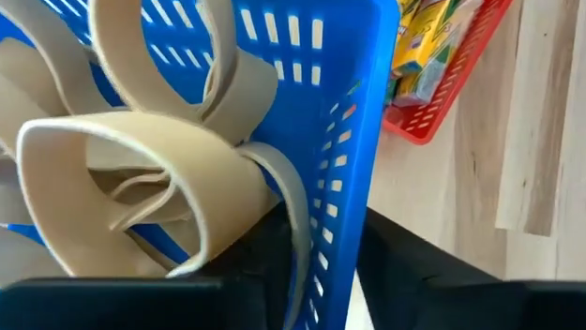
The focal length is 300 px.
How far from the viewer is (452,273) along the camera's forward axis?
59mm

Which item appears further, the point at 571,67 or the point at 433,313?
the point at 571,67

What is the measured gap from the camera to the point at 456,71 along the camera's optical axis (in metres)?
0.220

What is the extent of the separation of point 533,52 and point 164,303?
1.104ft

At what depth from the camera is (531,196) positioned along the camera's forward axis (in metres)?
0.252

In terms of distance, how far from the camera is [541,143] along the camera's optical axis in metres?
0.254

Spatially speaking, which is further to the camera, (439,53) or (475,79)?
(475,79)

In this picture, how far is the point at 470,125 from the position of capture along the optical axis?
26.0cm

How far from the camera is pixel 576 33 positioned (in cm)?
25.8

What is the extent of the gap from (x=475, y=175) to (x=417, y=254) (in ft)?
0.752

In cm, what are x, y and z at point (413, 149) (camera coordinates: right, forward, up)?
(10.5, 26.4, 1.3)

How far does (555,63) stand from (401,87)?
14.1 centimetres

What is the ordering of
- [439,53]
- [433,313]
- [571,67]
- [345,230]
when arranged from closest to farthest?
[433,313] < [345,230] < [439,53] < [571,67]

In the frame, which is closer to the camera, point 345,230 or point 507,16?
point 345,230

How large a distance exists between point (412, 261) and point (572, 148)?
0.282 meters

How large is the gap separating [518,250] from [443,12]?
201 mm

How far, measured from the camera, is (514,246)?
0.820ft

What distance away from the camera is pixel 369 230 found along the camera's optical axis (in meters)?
0.085

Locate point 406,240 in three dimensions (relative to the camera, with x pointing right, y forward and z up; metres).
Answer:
(0.028, 0.075, -0.019)

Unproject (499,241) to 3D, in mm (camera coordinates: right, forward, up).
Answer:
(174, 252, -64)

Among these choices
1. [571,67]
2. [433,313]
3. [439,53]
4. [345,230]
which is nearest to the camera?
[433,313]

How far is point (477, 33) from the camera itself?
222 mm

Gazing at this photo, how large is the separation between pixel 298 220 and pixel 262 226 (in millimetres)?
18
